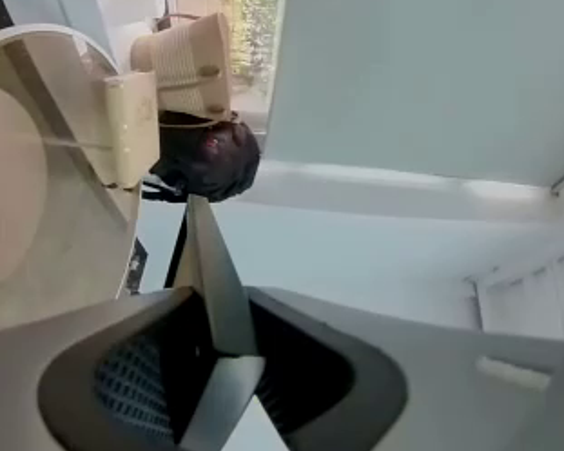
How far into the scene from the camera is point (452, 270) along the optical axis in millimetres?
1965

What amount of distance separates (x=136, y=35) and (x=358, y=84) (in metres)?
0.69

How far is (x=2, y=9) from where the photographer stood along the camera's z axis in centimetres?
29.1

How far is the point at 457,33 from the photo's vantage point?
0.62 meters

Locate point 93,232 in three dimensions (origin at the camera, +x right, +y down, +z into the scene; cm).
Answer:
(-46.6, 3.8, 59.3)

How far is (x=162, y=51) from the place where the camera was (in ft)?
1.75

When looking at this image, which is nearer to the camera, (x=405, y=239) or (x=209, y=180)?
(x=209, y=180)

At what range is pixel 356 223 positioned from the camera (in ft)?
4.00

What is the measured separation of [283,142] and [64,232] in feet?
2.70

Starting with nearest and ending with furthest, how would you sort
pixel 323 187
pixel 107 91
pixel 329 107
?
pixel 107 91
pixel 329 107
pixel 323 187

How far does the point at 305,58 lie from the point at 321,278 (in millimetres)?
1607

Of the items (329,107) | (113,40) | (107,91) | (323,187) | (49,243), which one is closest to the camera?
(107,91)

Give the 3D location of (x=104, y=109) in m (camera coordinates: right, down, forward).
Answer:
(-0.317, -0.200, 0.392)

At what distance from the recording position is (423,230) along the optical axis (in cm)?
129.6

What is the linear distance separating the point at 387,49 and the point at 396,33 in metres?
0.06

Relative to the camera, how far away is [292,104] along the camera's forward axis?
0.87 m

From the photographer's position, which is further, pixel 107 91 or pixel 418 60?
pixel 418 60

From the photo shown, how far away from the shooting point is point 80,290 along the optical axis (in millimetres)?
538

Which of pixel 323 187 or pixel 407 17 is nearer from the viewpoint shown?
pixel 407 17

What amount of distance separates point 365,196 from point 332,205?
16.3cm

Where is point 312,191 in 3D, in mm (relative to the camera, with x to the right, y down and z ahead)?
(130, -141, 1152)

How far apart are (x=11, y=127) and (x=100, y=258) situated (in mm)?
379

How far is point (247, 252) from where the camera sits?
5.287ft
